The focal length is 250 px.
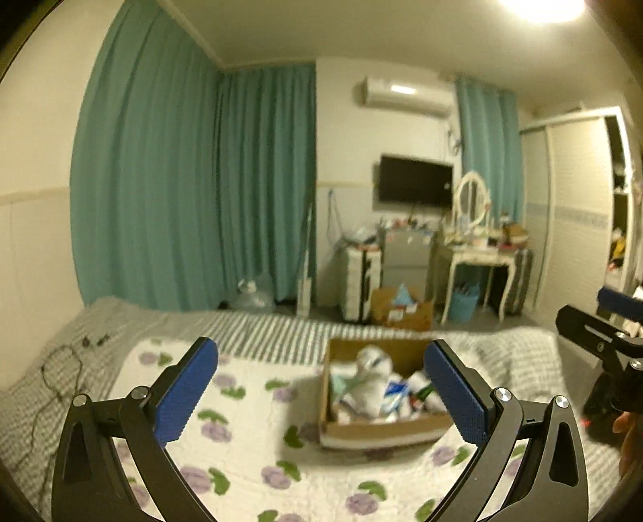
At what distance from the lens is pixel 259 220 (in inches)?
86.77

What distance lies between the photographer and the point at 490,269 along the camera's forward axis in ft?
6.883

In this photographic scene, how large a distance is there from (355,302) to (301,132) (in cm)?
158.2

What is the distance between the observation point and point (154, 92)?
94.6 cm

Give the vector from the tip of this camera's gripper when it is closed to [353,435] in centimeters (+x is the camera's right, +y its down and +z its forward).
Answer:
(4.7, 19.6, 15.7)

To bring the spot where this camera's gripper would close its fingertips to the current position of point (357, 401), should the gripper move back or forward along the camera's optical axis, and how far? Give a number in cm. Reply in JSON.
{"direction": "forward", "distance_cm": 20.9}

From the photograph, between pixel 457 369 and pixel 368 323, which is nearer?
pixel 457 369

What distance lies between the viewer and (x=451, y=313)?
1.956m

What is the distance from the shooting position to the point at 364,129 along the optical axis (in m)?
1.957

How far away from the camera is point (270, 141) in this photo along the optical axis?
2038 mm

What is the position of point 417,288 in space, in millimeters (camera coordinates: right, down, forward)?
(816, 152, 1939)

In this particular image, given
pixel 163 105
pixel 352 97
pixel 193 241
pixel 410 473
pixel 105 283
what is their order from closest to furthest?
pixel 410 473
pixel 105 283
pixel 163 105
pixel 193 241
pixel 352 97

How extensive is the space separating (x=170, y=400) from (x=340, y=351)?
41.3cm

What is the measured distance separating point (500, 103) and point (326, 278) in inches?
107.73

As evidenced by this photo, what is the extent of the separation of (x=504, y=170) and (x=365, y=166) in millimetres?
1528

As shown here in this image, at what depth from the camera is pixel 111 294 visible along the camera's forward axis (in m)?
0.879

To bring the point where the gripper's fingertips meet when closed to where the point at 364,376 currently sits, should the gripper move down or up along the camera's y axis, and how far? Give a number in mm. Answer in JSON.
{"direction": "down", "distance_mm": 135}

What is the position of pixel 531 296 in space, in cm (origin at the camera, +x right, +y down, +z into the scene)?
(221.2, 27.5, 186.3)

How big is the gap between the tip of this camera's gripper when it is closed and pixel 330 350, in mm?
338

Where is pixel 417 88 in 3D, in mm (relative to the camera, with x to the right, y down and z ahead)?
(890, -1646, 1672)

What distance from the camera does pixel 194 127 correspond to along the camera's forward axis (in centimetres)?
151.4

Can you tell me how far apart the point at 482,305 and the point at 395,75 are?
8.311ft

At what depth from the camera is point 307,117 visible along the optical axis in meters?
1.978

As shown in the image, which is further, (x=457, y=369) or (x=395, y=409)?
(x=395, y=409)

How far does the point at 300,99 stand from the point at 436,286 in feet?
7.148

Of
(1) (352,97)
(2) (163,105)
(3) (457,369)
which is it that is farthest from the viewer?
(1) (352,97)

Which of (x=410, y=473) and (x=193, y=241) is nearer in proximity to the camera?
(x=410, y=473)
